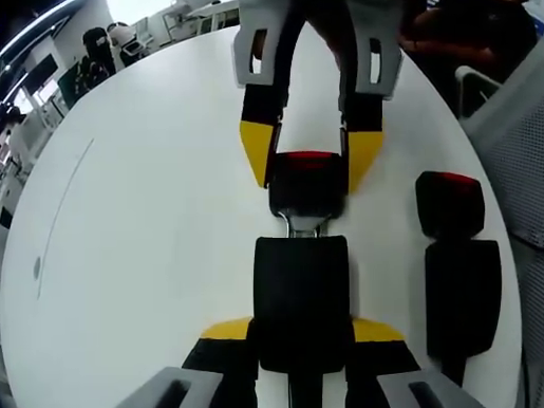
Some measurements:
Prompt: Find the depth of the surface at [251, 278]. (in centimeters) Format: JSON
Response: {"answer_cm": 13.8}

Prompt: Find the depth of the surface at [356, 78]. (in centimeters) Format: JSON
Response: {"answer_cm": 10.5}

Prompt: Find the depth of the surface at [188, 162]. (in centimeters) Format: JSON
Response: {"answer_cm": 20.2}

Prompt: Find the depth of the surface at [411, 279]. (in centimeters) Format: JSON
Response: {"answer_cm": 11.7}

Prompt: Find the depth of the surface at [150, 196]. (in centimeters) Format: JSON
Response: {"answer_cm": 19.1}

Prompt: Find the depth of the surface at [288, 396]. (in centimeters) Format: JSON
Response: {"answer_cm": 9.2}

